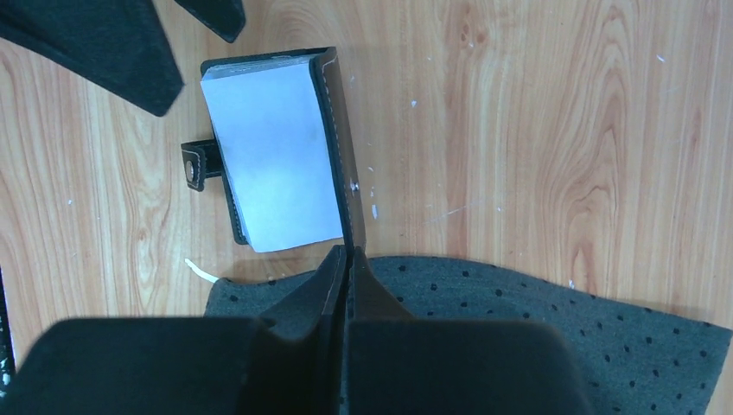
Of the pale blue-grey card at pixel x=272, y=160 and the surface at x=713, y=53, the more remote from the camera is the surface at x=713, y=53.
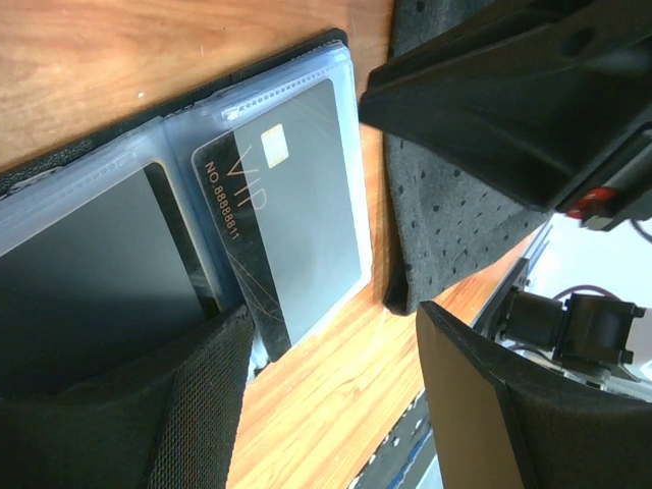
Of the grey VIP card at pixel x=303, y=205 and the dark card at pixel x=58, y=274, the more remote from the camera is the grey VIP card.
